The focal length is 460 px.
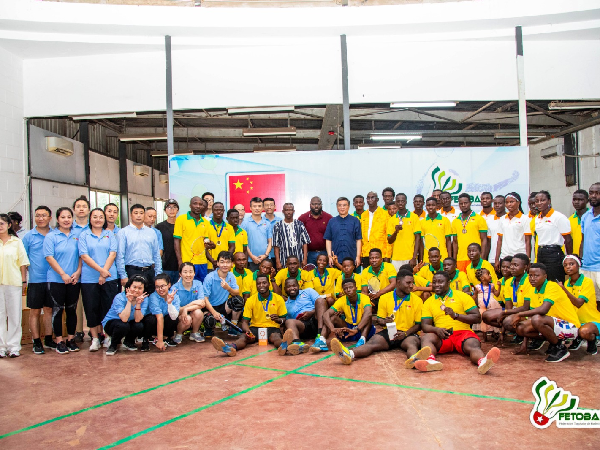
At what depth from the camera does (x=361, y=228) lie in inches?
286

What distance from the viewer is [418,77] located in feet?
30.0

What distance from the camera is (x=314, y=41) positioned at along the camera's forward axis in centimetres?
925

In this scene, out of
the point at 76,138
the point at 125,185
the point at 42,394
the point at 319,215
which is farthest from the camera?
the point at 125,185

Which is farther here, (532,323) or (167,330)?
(167,330)

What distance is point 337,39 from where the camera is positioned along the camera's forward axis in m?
9.24

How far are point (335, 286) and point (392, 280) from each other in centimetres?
80

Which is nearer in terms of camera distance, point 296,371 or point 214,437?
point 214,437

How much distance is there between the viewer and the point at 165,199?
2162 cm

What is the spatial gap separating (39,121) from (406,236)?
9.26 metres

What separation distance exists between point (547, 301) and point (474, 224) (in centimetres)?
194

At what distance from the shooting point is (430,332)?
5.20m

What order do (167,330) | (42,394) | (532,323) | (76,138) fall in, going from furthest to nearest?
(76,138), (167,330), (532,323), (42,394)

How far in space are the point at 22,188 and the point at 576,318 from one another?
9967 mm

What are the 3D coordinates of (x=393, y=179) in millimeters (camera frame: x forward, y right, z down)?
(8552, 1738, -842)

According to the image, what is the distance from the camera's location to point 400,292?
5.61 metres

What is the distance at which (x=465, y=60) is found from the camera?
30.0 feet

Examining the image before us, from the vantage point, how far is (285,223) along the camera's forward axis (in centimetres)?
702

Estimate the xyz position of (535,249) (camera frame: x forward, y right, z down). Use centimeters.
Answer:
(629, 319, 33)

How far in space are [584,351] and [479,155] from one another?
4.25 meters

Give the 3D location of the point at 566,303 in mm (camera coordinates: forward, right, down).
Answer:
(5108, 2943, 864)

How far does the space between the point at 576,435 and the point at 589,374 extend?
159 cm

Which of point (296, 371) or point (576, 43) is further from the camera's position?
point (576, 43)
